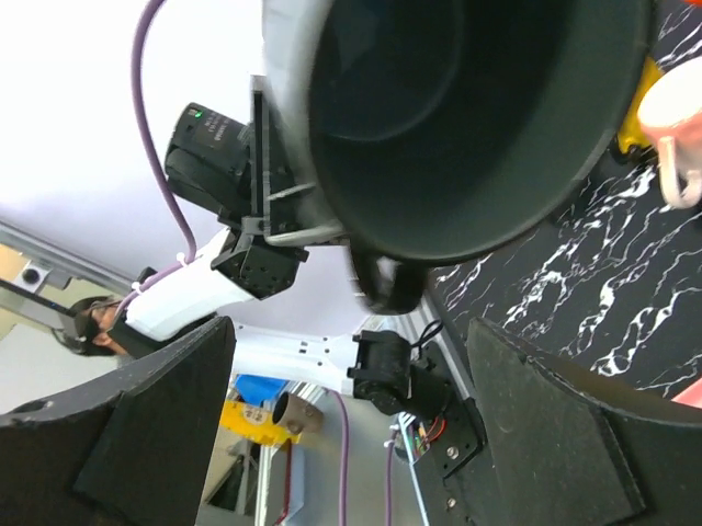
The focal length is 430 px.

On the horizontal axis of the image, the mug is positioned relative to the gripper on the right.
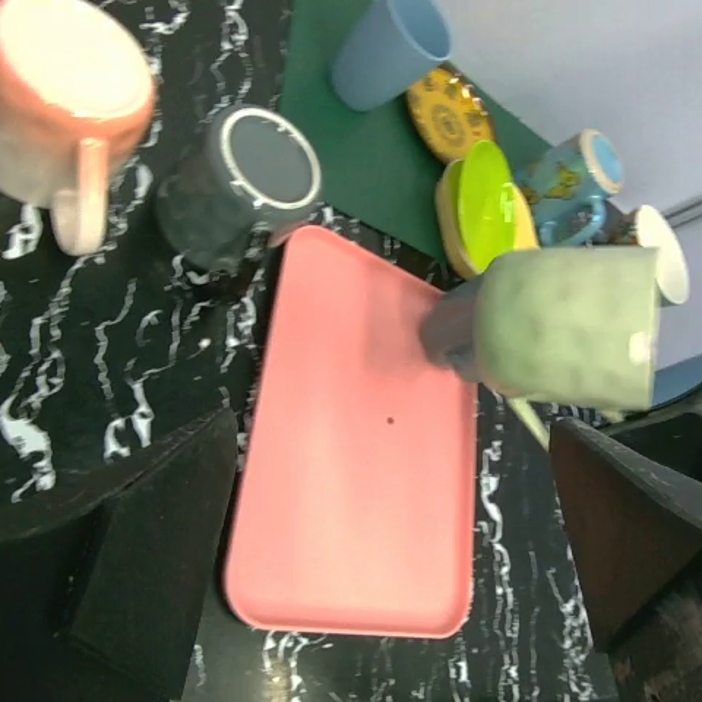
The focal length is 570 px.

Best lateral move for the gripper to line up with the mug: right.
